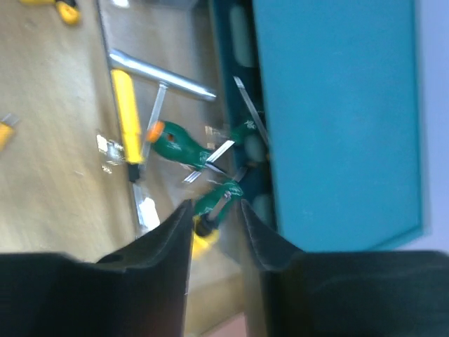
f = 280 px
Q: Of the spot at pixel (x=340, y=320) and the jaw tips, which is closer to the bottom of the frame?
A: the spot at pixel (x=340, y=320)
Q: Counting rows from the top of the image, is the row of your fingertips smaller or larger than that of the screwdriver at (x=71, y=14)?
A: larger
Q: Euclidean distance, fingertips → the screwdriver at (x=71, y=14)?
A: about 28.7 centimetres
